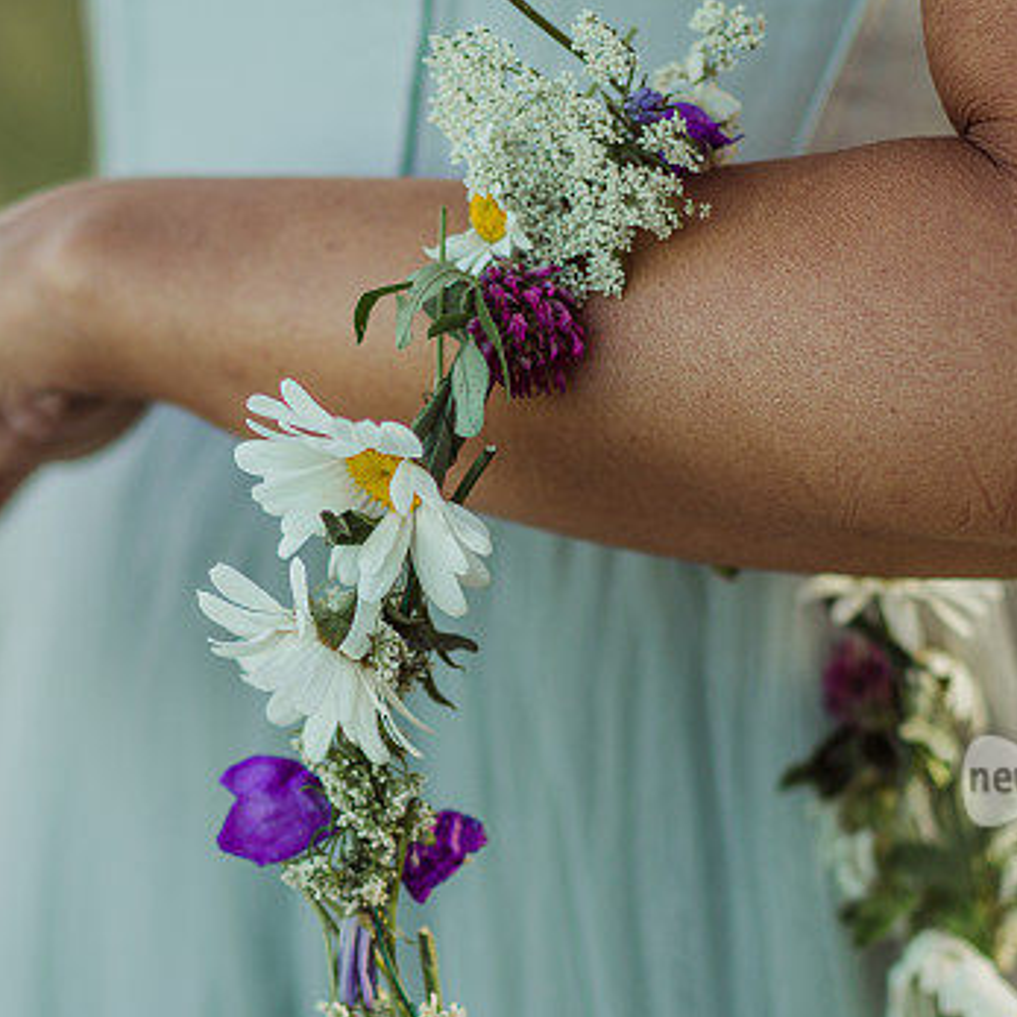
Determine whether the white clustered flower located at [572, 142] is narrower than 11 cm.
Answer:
yes
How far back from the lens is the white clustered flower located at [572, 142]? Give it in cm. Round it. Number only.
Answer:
56
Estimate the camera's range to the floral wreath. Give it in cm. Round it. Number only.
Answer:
58
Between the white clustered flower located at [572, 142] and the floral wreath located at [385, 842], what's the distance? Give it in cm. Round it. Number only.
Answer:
13
